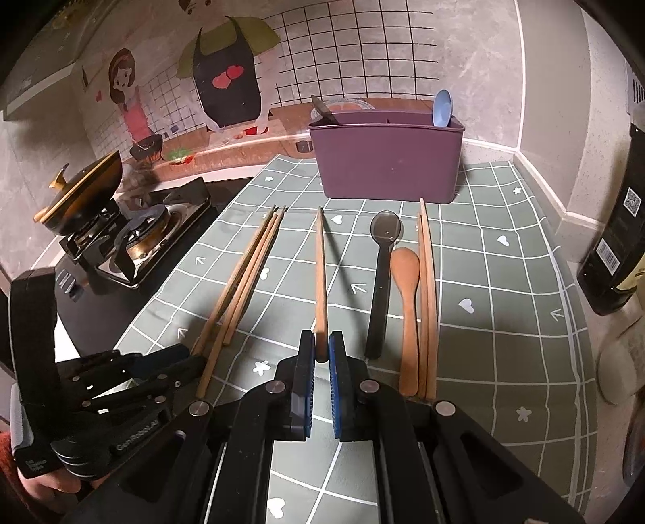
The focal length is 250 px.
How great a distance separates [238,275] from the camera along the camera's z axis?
253 millimetres

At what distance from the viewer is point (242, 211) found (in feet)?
1.12

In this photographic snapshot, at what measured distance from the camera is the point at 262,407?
6.9 centimetres

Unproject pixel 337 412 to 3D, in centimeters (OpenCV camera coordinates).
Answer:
(0.5, 4.5, 7.1)

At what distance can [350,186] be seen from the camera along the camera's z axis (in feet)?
1.03

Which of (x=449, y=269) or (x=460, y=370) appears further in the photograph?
(x=449, y=269)

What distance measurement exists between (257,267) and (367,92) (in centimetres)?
33.3

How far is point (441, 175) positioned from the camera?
0.858ft

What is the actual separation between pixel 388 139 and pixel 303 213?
142 mm

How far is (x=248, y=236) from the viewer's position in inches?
11.97

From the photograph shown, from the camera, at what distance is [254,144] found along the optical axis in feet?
1.49

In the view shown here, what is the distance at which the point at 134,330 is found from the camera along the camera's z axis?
0.22m

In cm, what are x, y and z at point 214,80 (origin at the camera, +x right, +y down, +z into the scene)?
(-22.2, -40.3, 36.4)

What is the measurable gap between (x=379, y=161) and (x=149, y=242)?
35.4 centimetres

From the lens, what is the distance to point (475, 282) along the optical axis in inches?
7.83

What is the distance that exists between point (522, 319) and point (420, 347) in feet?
0.34

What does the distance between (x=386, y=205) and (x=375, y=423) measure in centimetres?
28.0

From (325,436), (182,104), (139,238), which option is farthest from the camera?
(182,104)

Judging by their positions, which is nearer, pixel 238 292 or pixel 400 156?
pixel 238 292

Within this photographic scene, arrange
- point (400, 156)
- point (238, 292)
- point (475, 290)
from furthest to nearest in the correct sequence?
point (400, 156), point (238, 292), point (475, 290)

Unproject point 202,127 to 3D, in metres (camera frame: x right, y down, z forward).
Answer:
(-0.278, -0.344, 0.462)

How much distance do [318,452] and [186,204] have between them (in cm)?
44.5

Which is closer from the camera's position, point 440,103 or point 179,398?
point 179,398
